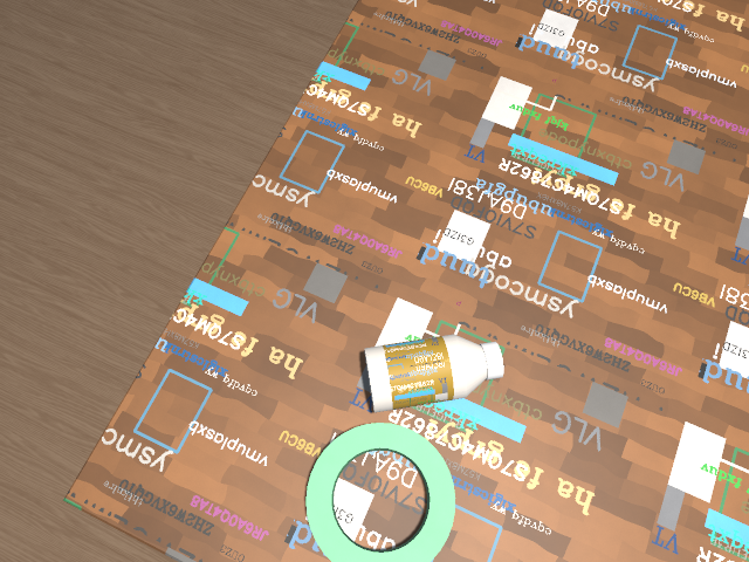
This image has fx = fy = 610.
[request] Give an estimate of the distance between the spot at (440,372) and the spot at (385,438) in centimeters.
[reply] Roughly 7 centimeters
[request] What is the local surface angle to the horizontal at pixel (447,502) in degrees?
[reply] Roughly 0°
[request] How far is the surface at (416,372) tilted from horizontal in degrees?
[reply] Roughly 11°
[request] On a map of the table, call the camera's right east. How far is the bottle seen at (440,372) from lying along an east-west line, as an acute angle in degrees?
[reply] Roughly 9°
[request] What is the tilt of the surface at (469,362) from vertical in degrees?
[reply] Roughly 58°
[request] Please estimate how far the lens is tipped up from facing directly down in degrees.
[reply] Roughly 20°
